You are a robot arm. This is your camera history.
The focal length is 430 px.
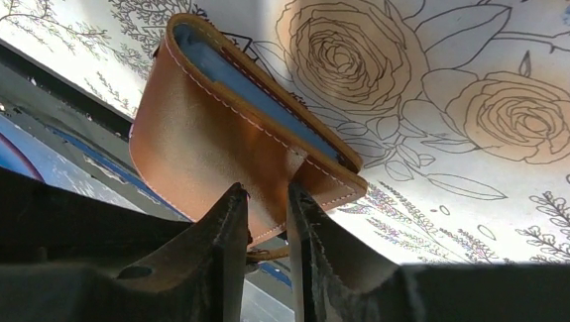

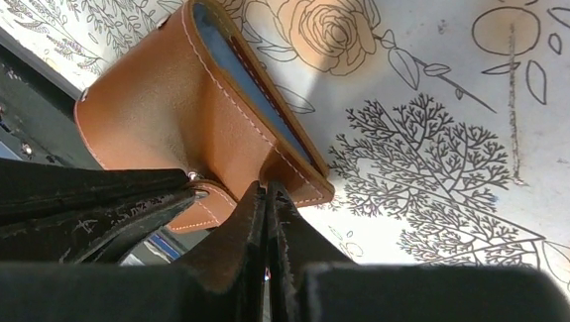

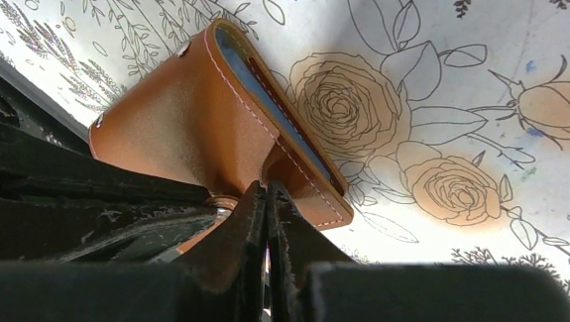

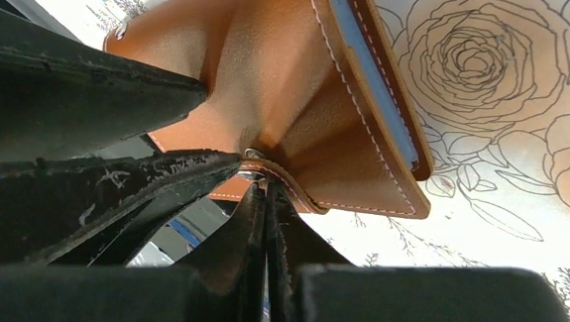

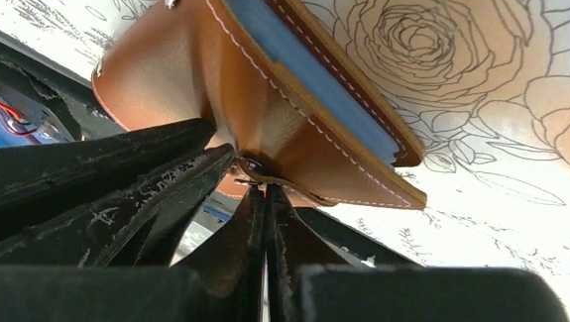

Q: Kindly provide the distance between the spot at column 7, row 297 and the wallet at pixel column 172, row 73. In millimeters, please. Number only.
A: 90
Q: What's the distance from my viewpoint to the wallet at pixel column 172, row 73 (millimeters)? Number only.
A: 115
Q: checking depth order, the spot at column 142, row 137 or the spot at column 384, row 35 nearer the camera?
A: spot at column 384, row 35
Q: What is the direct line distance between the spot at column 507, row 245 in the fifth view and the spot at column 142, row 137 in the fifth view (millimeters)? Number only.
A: 112
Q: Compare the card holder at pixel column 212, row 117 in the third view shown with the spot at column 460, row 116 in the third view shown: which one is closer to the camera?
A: spot at column 460, row 116 in the third view shown
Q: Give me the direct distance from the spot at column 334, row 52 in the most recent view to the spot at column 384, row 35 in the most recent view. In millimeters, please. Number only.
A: 12
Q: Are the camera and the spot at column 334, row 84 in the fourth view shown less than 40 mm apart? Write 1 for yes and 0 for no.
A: 0
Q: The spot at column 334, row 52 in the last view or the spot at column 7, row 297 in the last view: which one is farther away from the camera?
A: spot at column 334, row 52 in the last view
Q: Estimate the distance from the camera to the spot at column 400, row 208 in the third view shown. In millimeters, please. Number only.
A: 145
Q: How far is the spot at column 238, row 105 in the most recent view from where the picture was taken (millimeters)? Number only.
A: 106
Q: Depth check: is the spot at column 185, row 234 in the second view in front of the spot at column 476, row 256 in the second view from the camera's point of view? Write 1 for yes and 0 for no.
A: 0
